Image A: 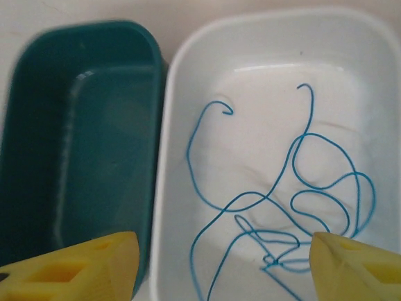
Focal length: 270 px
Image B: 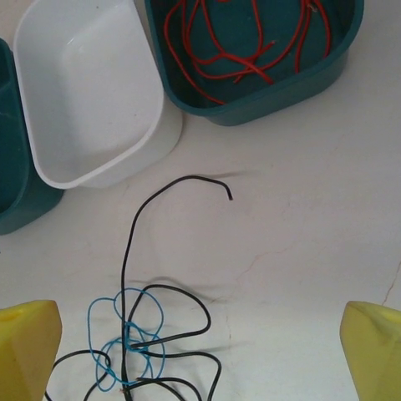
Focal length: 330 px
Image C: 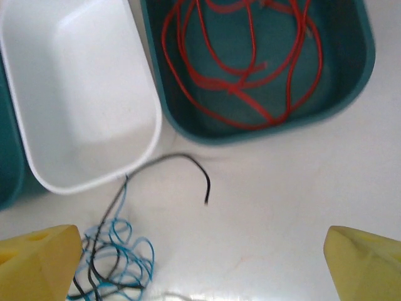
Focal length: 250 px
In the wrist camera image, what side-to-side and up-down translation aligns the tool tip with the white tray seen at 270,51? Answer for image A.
40 millimetres to the right / 41 millimetres up

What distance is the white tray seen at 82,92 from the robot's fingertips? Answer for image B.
About 392 millimetres

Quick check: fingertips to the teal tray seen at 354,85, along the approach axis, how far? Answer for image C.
About 107 millimetres

